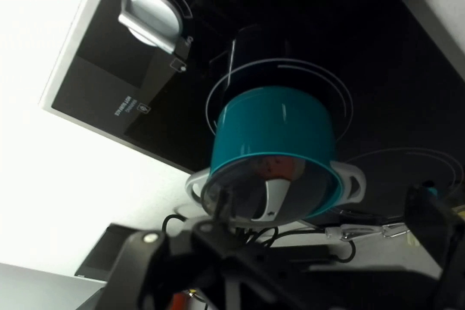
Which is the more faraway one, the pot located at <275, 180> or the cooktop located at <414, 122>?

the cooktop

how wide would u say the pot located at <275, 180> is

~5.0 in

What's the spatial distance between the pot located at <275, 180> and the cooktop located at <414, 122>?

~6.4 in

